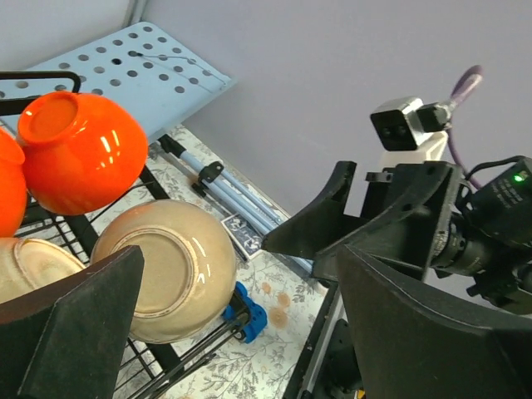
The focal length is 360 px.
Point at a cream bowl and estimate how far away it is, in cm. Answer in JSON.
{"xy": [181, 238], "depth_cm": 23.9}
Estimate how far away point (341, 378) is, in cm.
57.3
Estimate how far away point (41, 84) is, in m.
0.626
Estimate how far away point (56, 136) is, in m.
0.260
